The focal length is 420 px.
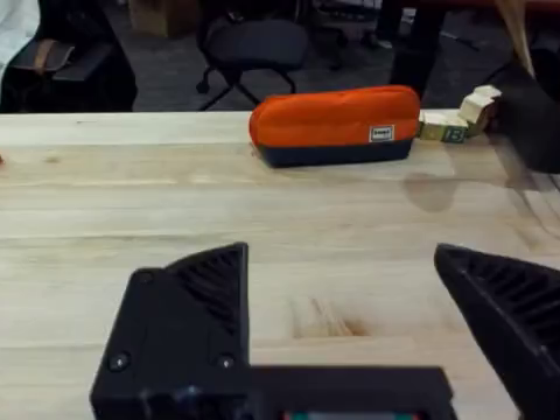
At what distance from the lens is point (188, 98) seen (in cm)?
230.7

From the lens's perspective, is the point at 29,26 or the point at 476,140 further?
the point at 29,26

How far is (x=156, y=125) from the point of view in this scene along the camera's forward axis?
65.3cm

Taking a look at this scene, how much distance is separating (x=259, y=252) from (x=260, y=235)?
27mm

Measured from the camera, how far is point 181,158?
59.4cm

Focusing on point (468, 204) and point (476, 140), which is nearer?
point (468, 204)

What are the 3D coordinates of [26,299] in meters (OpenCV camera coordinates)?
(-0.257, 0.090, 0.412)

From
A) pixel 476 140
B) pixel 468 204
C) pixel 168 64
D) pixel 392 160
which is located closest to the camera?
pixel 468 204

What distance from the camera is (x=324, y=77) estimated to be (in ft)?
8.418

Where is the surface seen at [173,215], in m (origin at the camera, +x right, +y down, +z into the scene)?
(-0.131, 0.006, 0.512)

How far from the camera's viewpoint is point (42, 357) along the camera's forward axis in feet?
1.218

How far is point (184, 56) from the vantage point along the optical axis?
268.6 cm

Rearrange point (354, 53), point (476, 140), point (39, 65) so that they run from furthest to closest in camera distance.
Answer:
point (354, 53) > point (39, 65) > point (476, 140)

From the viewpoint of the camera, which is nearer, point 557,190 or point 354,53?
point 557,190

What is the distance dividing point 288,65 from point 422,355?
4.913 feet

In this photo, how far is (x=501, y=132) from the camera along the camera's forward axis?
68.9 cm

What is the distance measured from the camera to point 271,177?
1.889 ft

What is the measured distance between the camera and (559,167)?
555mm

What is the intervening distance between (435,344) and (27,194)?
50.3 cm

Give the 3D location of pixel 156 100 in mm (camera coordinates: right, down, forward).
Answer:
(-669, -592, 2268)

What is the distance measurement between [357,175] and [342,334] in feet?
0.809

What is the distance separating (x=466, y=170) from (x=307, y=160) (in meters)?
0.222

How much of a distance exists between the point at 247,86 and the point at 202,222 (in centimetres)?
210.9
